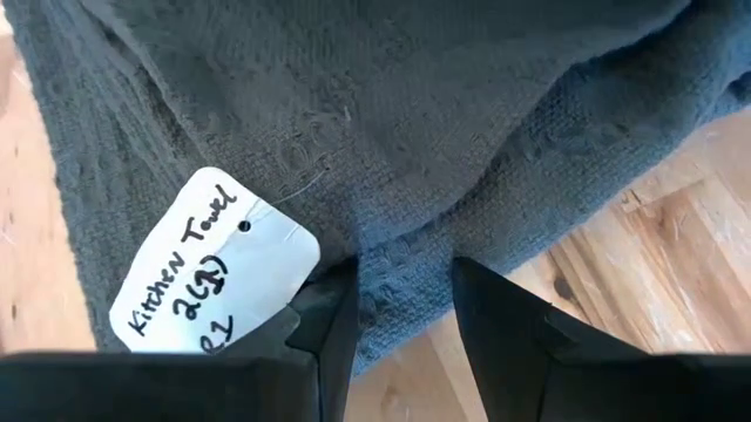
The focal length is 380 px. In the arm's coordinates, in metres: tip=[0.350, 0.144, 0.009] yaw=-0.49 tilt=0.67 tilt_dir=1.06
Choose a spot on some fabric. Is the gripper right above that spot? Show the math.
Fabric: at (439, 124)
Going straight down, the gripper lands at: (409, 282)
Error right in the picture: about 0.010 m
Error up in the picture: about 0.051 m
Picture right, in the arm's axes = (cos(yaw), sin(yaw)) = (cos(-0.49), sin(-0.49)) = (0.882, -0.471)
Picture up, in the arm's axes = (-sin(yaw), cos(yaw)) = (0.471, 0.882)
Move = error right * picture right + error up * picture up = 0.010 * (0.882, -0.471) + 0.051 * (0.471, 0.882) = (0.033, 0.040) m
Goal = tip + move = (0.350, 0.144) + (0.033, 0.040) = (0.383, 0.184) m
Distance to move = sqrt(0.033^2 + 0.040^2) = 0.052 m
Lined up (within 0.02 m)? 0.052 >= 0.02, so no
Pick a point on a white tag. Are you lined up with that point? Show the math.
White tag: at (217, 276)
Going straight down, the gripper lands at: (409, 282)
Error right in the picture: about -0.057 m
Error up in the picture: about 0.000 m
Picture right, in the arm's axes = (cos(yaw), sin(yaw)) = (cos(-0.49), sin(-0.49)) = (0.882, -0.471)
Picture up, in the arm's axes = (-sin(yaw), cos(yaw)) = (0.471, 0.882)
Move = error right * picture right + error up * picture up = -0.057 * (0.882, -0.471) + 0.000 * (0.471, 0.882) = (-0.050, 0.027) m
Goal = tip + move = (0.350, 0.144) + (-0.050, 0.027) = (0.300, 0.171) m
Distance to move = sqrt((-0.050)^2 + 0.027^2) = 0.057 m
Lined up (within 0.02 m)? 0.057 >= 0.02, so no
